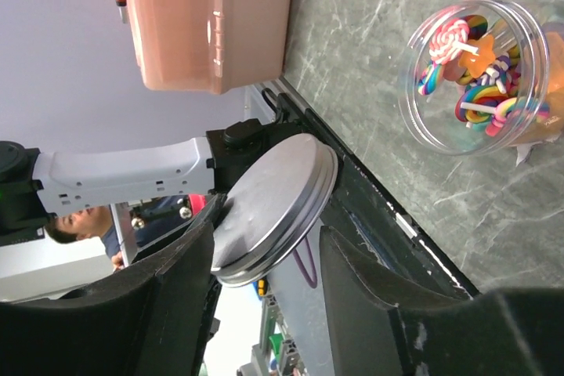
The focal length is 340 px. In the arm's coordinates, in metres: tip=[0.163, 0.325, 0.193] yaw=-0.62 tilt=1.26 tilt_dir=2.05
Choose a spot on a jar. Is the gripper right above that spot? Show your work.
Jar: pixel (522, 95)
Going straight down, the gripper lands at: (265, 229)
Gap right in the image: about 0.003 m
Gap up in the image: about 0.050 m
Image right, in the arm's axes = (cos(yaw), sin(yaw)) = (cos(-0.62), sin(-0.62)) = (0.814, -0.581)
Image up, in the arm's axes = (-sin(yaw), cos(yaw)) = (0.581, 0.814)
Move = gap right * image right + gap up * image up = 0.003 * (0.814, -0.581) + 0.050 * (0.581, 0.814) = (0.031, 0.039) m
New position = tip + move = (0.163, 0.325) + (0.031, 0.039) = (0.194, 0.364) m
Distance to move = sqrt(0.031^2 + 0.039^2) = 0.050 m
Lined up (within 0.02 m)? 0.050 >= 0.02, so no
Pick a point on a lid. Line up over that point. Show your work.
Lid: pixel (280, 192)
Going straight down, the gripper lands at: (265, 229)
Gap right in the image: about -0.002 m
Gap up in the image: about 0.016 m
Image right, in the arm's axes = (cos(yaw), sin(yaw)) = (cos(-0.62), sin(-0.62)) = (0.814, -0.581)
Image up, in the arm's axes = (-sin(yaw), cos(yaw)) = (0.581, 0.814)
Move = gap right * image right + gap up * image up = -0.002 * (0.814, -0.581) + 0.016 * (0.581, 0.814) = (0.008, 0.014) m
New position = tip + move = (0.163, 0.325) + (0.008, 0.014) = (0.171, 0.339) m
Distance to move = sqrt(0.008^2 + 0.014^2) = 0.016 m
Lined up already (within 0.02 m)? 0.016 < 0.02, so yes
